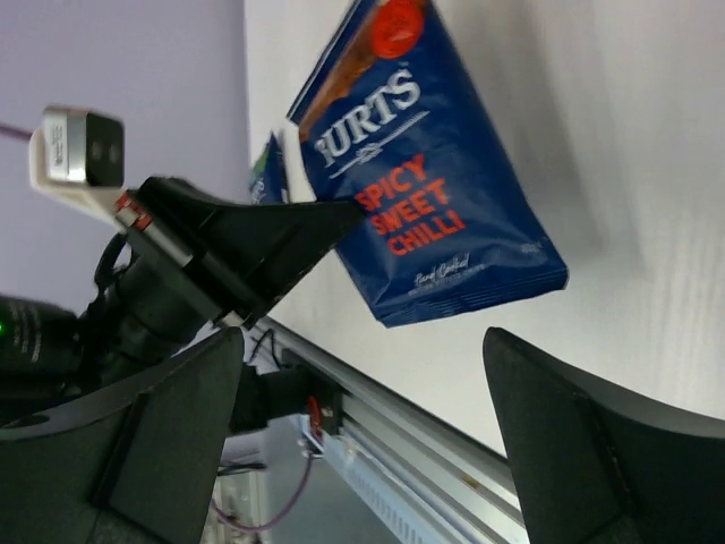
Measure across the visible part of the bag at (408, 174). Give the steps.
Actual size ≈ 17.4 cm
Edges: (336, 31), (476, 308)
Size in pixels = sqrt((476 - 336)^2 + (308 - 31)^2) = 310 px
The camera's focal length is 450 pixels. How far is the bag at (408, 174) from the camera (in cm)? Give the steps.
Depth = focal length * actual size / size in pixels = 450 * 17.4 / 310 = 25.3 cm
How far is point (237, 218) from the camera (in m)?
0.26
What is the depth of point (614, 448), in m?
0.07
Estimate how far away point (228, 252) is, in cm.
26.2
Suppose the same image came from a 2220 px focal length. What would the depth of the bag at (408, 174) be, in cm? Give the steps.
Depth = focal length * actual size / size in pixels = 2220 * 17.4 / 310 = 124.6 cm
